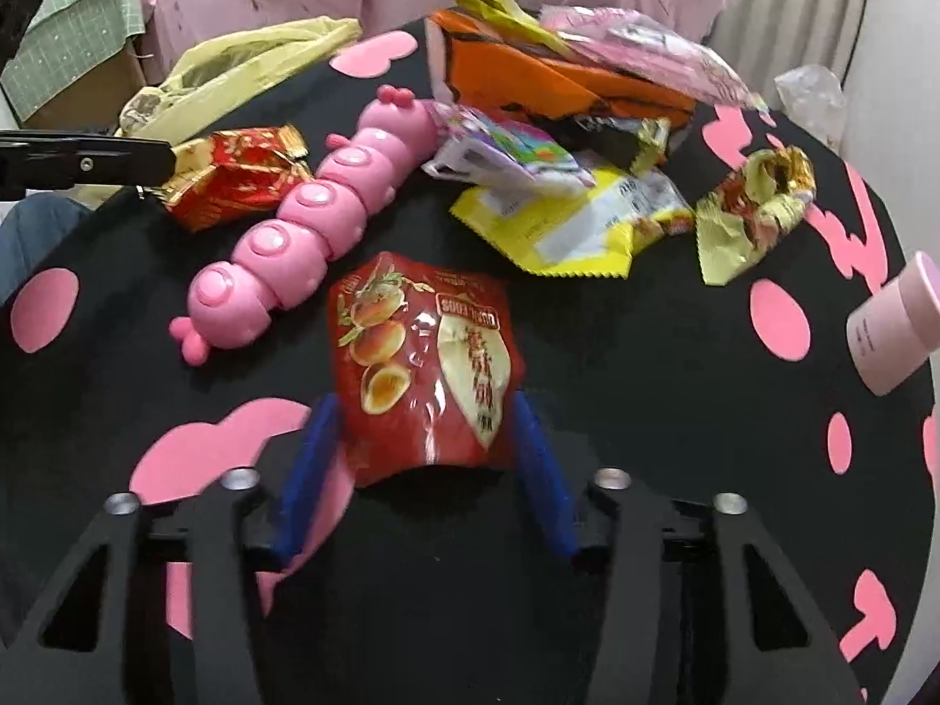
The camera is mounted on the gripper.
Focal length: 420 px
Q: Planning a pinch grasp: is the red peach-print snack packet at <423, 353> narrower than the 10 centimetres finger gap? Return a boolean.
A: true
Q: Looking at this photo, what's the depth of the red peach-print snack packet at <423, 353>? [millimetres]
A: 113
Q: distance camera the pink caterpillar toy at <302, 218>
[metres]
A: 0.145
